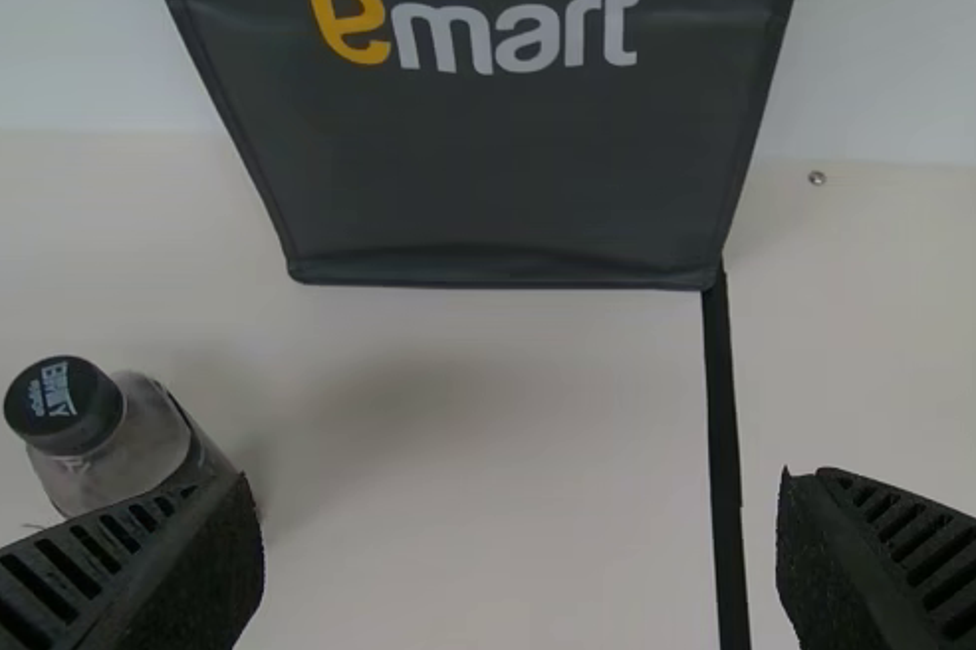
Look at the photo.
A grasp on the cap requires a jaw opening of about 4.3 centimeters.
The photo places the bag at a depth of 40.7 centimeters.
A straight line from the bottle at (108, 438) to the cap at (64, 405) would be 2.2 centimeters long.
